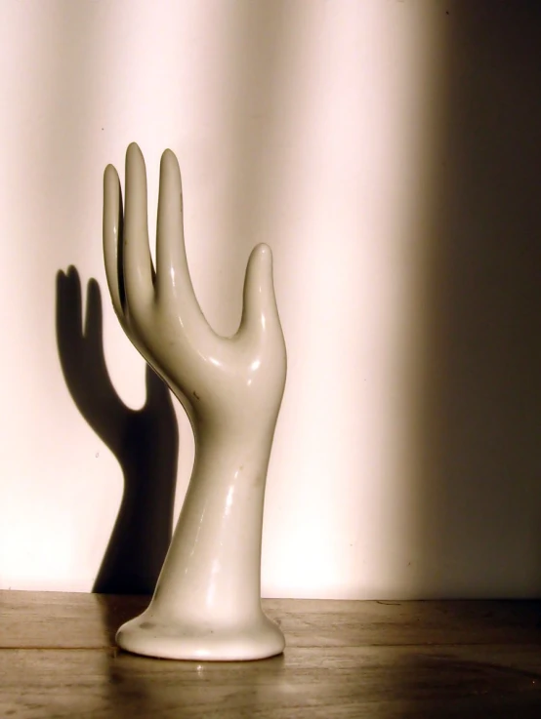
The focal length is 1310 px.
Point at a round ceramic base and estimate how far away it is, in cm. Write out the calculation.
Location: (200, 641)
Opposite edges: (116, 637), (284, 643)
Span in pixels = √((284 - 116)² + (643 - 637)²) = 168 px
Physical span ≈ 8.7 cm
Depth = focal length · physical span / span in pixels = 1310 · 8.7 / 168 = 67.8 cm
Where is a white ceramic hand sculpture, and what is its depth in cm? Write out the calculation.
Location: (217, 418)
Opposite edges: (166, 152), (228, 656)
Span in pixels = √((228 - 166)² + (656 - 152)²) = 508 px
Physical span ≈ 26.9 cm
Depth = focal length · physical span / span in pixels = 1310 · 26.9 / 508 = 69.4 cm
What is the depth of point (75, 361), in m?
0.86
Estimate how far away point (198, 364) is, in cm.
68.4
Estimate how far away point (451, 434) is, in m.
0.94
